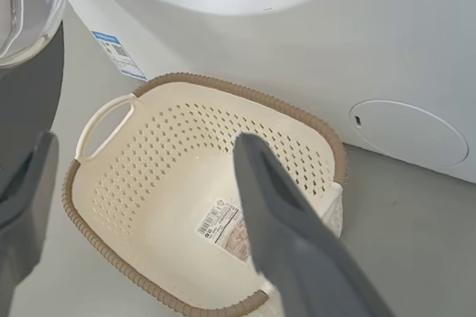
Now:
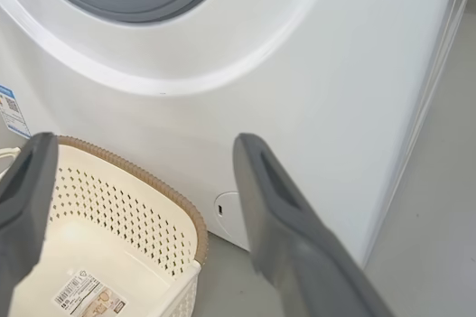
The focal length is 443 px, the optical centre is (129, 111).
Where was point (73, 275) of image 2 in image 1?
[211, 204]
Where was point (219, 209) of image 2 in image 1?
[357, 119]
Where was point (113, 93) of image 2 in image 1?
[214, 19]
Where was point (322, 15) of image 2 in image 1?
out of view
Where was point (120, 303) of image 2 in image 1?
hidden
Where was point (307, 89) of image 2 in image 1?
out of view
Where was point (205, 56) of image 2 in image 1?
out of view
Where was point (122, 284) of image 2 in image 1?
hidden
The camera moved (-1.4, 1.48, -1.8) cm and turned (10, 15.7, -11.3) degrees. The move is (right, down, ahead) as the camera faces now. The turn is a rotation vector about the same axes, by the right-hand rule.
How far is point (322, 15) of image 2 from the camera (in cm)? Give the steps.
Same point in image 1: out of view, so can't triangulate
Depth ≈ 31.7 cm
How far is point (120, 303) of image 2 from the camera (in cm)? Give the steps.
Same point in image 1: hidden, so can't triangulate
Depth ≈ 55.4 cm
